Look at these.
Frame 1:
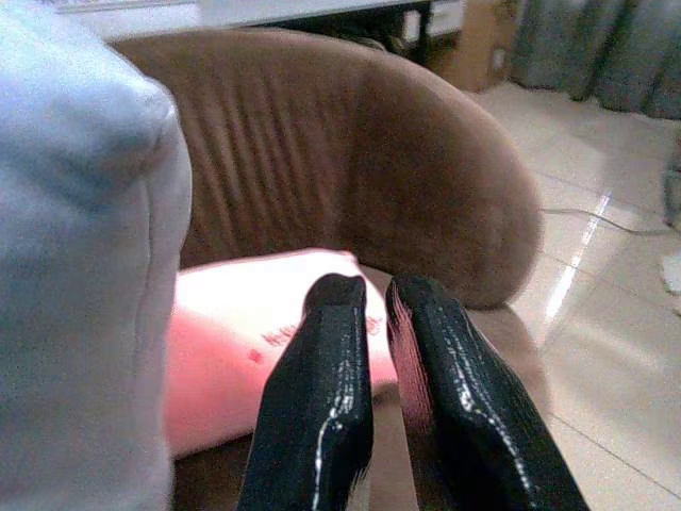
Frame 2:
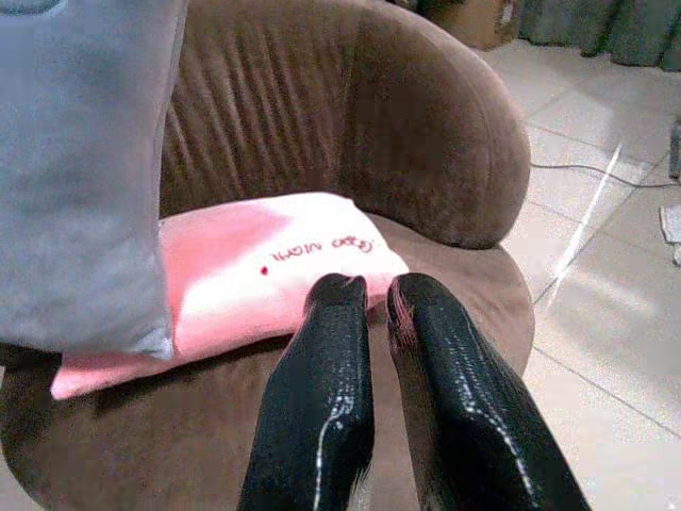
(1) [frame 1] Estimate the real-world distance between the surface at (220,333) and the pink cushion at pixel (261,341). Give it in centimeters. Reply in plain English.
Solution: A straight line from the surface at (220,333) to the pink cushion at pixel (261,341) would be 4 cm long.
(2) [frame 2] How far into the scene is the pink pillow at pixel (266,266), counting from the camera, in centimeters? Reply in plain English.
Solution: The pink pillow at pixel (266,266) appears at a camera distance of 49 cm.
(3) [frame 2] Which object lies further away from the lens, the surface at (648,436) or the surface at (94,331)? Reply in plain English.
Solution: From the camera's viewpoint, the farther of the surface at (648,436) and the surface at (94,331) is the surface at (648,436).
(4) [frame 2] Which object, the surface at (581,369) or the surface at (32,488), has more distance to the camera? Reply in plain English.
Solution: Depth comparison of the surface at (581,369) and the surface at (32,488): the farther is the surface at (581,369).
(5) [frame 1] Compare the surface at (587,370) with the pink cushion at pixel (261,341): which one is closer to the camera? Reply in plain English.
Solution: Looking at the surface at (587,370) and the pink cushion at pixel (261,341), what sits nearer the lens is the pink cushion at pixel (261,341).
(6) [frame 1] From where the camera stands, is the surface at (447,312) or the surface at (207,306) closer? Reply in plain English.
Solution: Between the surface at (447,312) and the surface at (207,306), the lens is nearest to the surface at (447,312).
